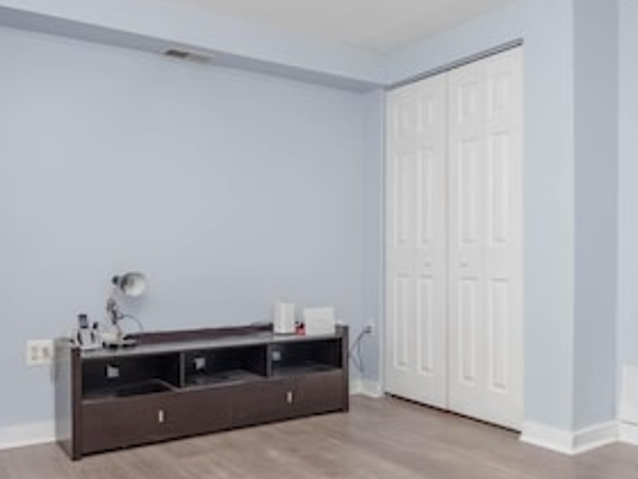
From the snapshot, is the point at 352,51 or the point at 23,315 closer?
the point at 23,315

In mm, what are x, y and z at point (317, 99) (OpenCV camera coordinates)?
(16, -927, 4343)

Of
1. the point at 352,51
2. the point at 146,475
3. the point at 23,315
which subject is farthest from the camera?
the point at 352,51

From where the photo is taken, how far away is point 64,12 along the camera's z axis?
10.7 feet

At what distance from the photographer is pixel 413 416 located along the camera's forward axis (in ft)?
12.2

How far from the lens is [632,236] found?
317cm

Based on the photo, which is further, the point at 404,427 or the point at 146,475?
the point at 404,427

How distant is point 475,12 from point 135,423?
2.82 meters

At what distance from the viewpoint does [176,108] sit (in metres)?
3.82

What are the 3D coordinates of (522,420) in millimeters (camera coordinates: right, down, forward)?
(1087, 959, 3271)

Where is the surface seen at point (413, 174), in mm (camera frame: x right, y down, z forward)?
(629, -413, 4120)

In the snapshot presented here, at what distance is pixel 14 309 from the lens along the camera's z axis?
3.37 m

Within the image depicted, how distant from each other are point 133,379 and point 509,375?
6.71 feet

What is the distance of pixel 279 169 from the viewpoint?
417 centimetres

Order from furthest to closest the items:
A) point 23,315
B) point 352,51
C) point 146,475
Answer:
1. point 352,51
2. point 23,315
3. point 146,475

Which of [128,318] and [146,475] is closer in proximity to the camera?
[146,475]

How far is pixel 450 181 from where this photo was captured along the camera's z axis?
3843mm

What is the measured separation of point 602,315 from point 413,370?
51.7 inches

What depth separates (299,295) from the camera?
13.9ft

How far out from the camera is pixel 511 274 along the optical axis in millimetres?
3426

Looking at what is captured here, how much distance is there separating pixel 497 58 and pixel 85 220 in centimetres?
241

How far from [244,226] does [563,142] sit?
6.37 ft

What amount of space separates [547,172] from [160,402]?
2.26m
